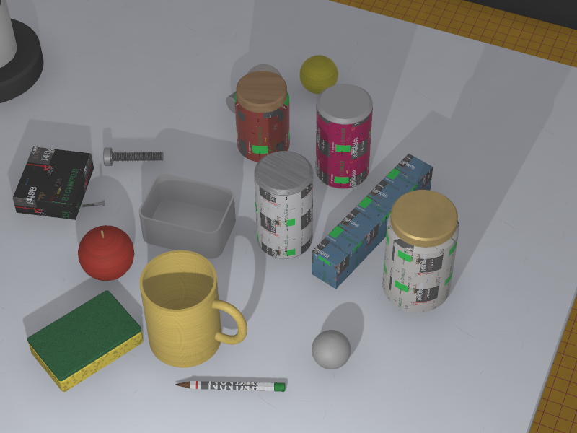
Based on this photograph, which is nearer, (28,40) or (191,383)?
(191,383)

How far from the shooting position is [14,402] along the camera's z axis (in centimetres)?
134.1

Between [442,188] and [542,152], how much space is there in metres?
0.142

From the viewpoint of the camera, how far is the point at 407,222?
1325 mm

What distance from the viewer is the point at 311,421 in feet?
4.342

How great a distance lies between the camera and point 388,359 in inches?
54.04

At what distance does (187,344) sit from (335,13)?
0.609 metres

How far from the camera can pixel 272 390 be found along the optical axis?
134.2cm

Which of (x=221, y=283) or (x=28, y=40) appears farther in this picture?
(x=28, y=40)

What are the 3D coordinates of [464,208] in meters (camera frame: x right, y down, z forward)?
(0.213, -0.009, 1.510)

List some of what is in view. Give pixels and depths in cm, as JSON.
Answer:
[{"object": "can", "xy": [343, 136], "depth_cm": 145.5}, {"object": "jar", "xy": [420, 250], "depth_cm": 132.3}]

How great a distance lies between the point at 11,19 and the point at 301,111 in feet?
1.366

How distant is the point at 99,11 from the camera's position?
174.6 centimetres

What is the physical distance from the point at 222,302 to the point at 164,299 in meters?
0.105

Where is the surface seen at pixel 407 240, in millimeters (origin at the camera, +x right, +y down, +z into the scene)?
(125, 26, 1321)

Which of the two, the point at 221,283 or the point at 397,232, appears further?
the point at 221,283

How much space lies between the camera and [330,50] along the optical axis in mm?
1691

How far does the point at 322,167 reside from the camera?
59.62 inches
